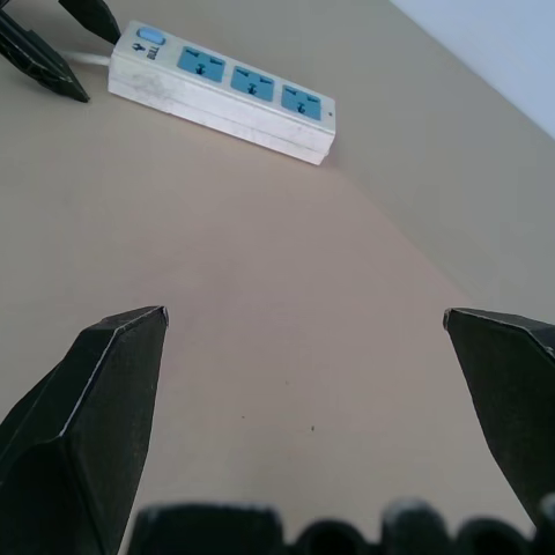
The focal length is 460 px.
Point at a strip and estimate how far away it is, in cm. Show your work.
Position in the image: (223, 91)
Edges: (112, 52), (335, 133)
Size in the image = sqrt((335 - 112)**2 + (133 - 52)**2) = 237 px
Real size ~ 16.7 cm
Distance = focal length * real size / size in the image = 460 * 16.7 / 237 = 32.4 cm
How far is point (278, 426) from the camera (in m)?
0.24
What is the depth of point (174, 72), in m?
0.32
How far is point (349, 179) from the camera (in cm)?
38.8
